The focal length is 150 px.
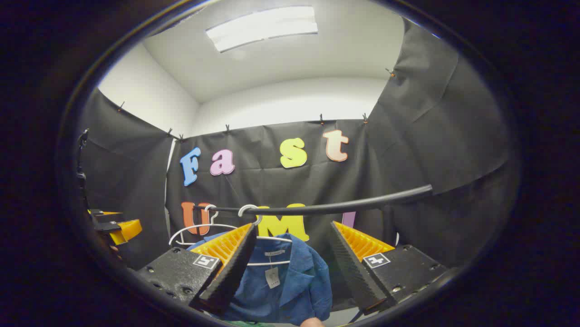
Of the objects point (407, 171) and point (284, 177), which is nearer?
point (407, 171)

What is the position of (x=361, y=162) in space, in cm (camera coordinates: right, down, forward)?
(47.6, -3.7, 89.5)

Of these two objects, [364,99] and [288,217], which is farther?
[364,99]

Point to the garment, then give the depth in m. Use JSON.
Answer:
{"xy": [267, 247], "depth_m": 0.314}

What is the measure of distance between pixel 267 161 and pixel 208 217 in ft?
1.879

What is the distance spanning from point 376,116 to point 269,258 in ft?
3.456

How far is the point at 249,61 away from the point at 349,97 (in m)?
1.562

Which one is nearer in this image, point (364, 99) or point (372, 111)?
point (372, 111)

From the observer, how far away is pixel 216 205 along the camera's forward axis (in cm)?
82.0

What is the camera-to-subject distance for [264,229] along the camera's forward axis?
0.830m

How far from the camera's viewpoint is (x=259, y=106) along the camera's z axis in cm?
179.5

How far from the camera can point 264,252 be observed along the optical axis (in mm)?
307

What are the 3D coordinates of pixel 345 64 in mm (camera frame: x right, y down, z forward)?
(813, -1729, 1514)

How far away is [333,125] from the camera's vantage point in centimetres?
101.9

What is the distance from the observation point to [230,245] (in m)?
0.097

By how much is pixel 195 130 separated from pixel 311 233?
7.345 ft

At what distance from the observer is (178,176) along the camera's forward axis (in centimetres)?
83.4

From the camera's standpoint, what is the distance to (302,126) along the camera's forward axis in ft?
3.364

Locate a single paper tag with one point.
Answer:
(272,277)
